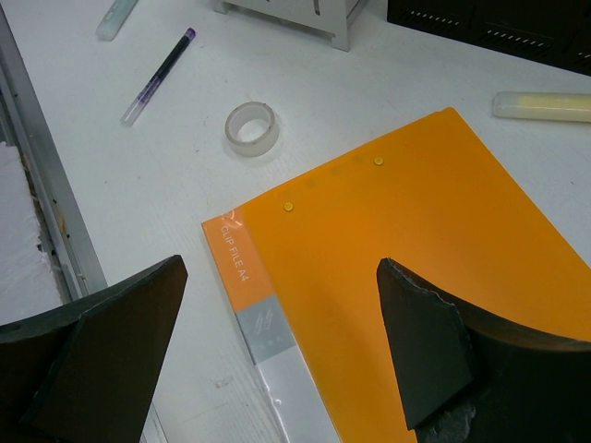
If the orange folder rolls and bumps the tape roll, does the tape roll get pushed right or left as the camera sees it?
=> left
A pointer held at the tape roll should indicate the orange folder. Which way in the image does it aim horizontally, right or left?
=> right
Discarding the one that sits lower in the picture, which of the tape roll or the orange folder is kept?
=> the tape roll
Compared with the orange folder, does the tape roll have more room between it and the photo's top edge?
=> no
